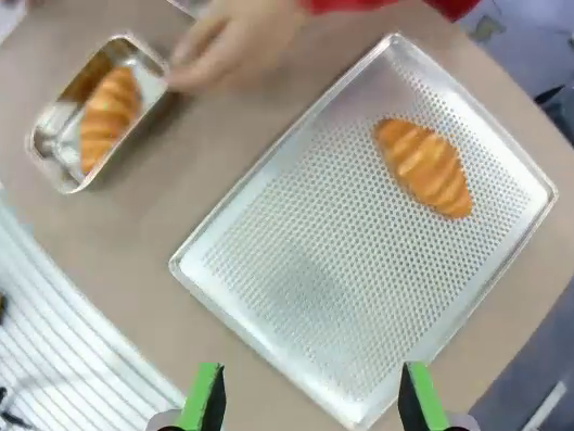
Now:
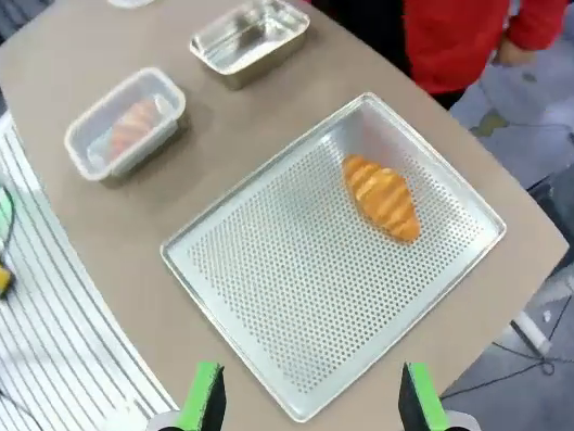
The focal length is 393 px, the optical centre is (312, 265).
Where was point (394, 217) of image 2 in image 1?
[446, 196]
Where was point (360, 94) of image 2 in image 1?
[387, 36]
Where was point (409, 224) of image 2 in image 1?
[462, 202]
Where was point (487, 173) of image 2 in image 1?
[534, 126]
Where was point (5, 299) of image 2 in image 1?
[0, 323]
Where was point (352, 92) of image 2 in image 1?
[371, 32]
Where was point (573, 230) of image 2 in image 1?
out of view
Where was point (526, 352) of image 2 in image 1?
hidden
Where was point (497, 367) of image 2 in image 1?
hidden
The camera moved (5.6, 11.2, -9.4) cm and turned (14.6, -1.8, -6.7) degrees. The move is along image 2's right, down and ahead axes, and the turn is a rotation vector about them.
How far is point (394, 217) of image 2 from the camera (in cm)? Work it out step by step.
Match in image 1: (446, 196)
Lens distortion: too large to triangulate
Depth by eye ≈ 51.2 cm
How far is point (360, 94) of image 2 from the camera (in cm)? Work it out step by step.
Match in image 1: (387, 36)
Lens distortion: too large to triangulate
Depth by eye ≈ 59.6 cm
